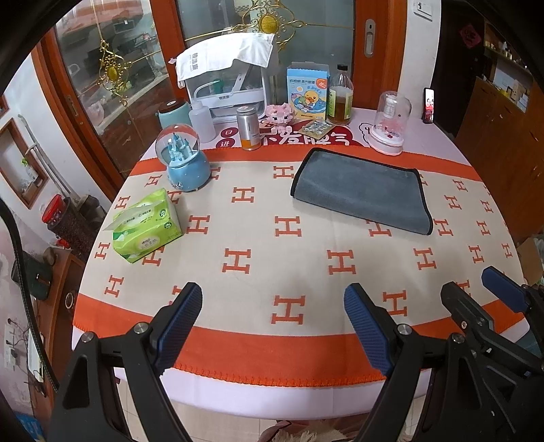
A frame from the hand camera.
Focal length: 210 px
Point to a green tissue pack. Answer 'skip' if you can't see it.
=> (146, 226)
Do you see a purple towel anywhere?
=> Nope.
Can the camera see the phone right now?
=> Yep.
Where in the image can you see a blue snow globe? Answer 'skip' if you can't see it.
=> (185, 160)
